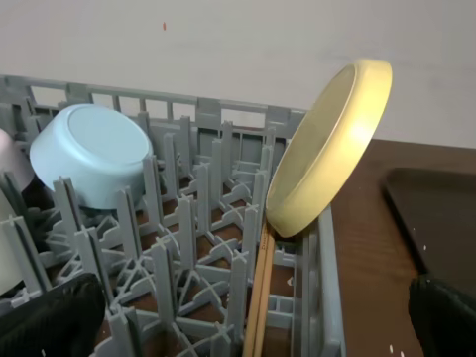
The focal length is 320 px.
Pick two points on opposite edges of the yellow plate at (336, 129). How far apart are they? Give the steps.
Actual size ≈ 16.1 cm
Edge pixels: (276, 231), (377, 61)
Apparent size = √((377 − 276)² + (231 − 61)²) = 198 px
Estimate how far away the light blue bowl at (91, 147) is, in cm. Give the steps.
Actual size ≈ 10.4 cm
Edge pixels: (44, 129), (143, 181)
Apparent size = √((143 − 44)² + (181 − 129)²) = 112 px
Depth = focal length × actual size / apparent size = 320 × 10.4 / 112 = 29.7 cm
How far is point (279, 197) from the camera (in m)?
0.288
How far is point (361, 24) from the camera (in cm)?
52.3
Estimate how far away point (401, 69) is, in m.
0.554
